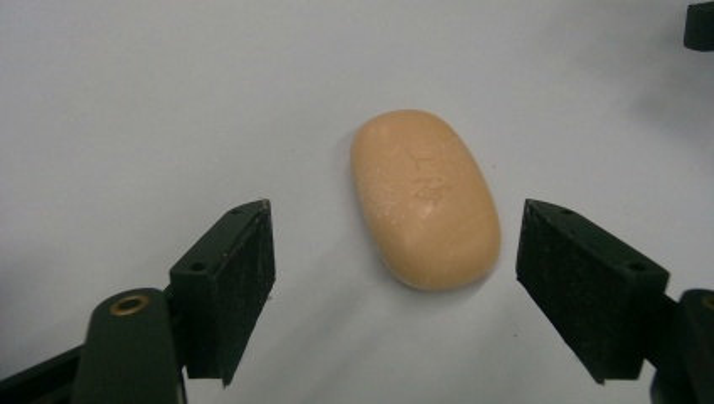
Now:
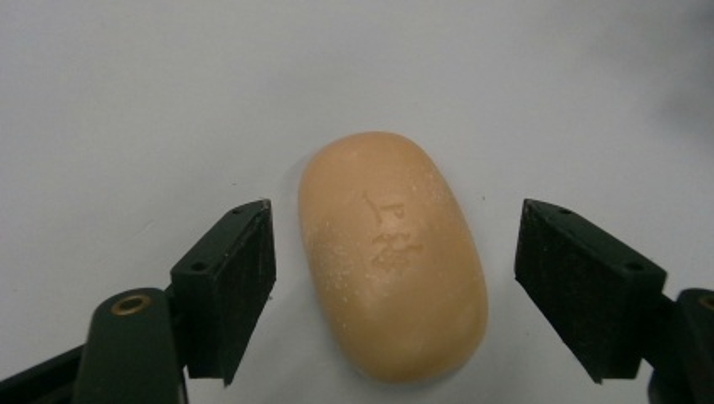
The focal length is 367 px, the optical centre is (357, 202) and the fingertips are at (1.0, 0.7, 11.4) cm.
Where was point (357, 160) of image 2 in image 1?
[398, 127]
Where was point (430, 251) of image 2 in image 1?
[457, 190]
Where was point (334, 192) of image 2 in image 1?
[381, 148]
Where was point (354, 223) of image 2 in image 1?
[398, 169]
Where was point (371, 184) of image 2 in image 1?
[410, 143]
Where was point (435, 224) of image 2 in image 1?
[460, 173]
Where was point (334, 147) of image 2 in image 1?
[376, 120]
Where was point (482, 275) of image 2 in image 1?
[495, 211]
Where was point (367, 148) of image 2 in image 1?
[405, 119]
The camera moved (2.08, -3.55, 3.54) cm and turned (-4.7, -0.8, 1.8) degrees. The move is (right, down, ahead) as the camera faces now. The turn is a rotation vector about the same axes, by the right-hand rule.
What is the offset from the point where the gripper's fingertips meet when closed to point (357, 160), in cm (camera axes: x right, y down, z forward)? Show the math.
In image 1: (398, 127)
Lens distortion: small
Without the rotation = (398, 127) rotated by (4.7, 0.8, -1.8) degrees = (401, 94)
Parallax in y = 94 - 160 = -66 px
Pixels from centre = 94 - 202 = -108 px
Depth = (focal length * move down - pixels from centre * move ahead) / parallax = (367 * (-3.55) - (-108) * 3.54) / (-66) = (-1302.85 - (-382.32)) / (-66) = -920.53 / (-66) = 13.9 cm
Right of the camera = (x - centre x) * depth / focal length = (357 - 357) * 13.9 / 367 = 0.0 cm
Down from the camera = (y - centre y) * depth / focal length = (160 - 202) * 13.9 / 367 = -1.6 cm
Offset = (right, down, depth) - fingertips = (0.0, -1.6, 13.9) - (1.0, 0.7, 11.4) = (-1.0, -2.3, 2.5) cm
Between the fingers? no
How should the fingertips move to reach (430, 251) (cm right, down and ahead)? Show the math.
In image 1: (457, 190)
Lens distortion: small
Without the rotation = (457, 190) rotated by (4.7, 0.8, -1.8) degrees = (462, 156)
Parallax in y = 156 - 251 = -95 px
Pixels from centre = 156 - 202 = -46 px
Depth = (focal length * move down - pixels from centre * move ahead) / parallax = (367 * (-3.55) - (-46) * 3.54) / (-95) = (-1302.85 - (-162.84)) / (-95) = -1140.01 / (-95) = 12.0 cm
Right of the camera = (x - centre x) * depth / focal length = (430 - 357) * 12.0 / 367 = 2.4 cm
Down from the camera = (y - centre y) * depth / focal length = (251 - 202) * 12.0 / 367 = 1.6 cm
Offset = (right, down, depth) - fingertips = (2.4, 1.6, 12.0) - (1.0, 0.7, 11.4) = (1.4, 0.9, 0.6) cm
Between the fingers? maybe
